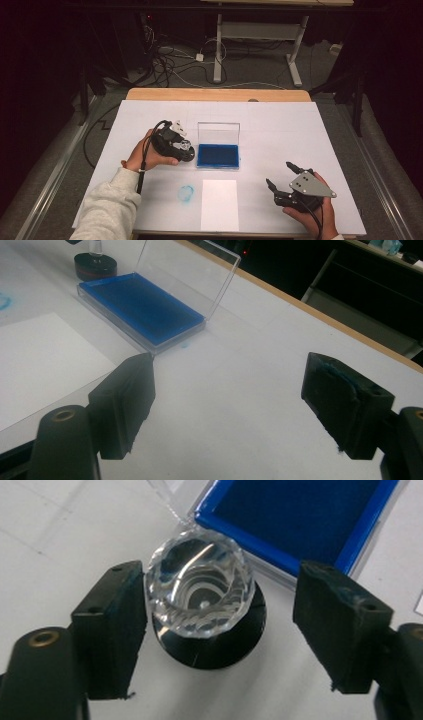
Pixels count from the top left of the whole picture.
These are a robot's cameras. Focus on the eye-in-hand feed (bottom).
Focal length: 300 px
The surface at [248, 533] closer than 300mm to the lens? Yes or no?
yes
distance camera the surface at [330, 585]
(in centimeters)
8.8cm
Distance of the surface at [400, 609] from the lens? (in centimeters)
15.4cm
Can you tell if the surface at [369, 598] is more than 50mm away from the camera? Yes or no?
yes
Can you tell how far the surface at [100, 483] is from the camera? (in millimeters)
179mm
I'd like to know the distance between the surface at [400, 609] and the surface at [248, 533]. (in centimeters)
8.8cm
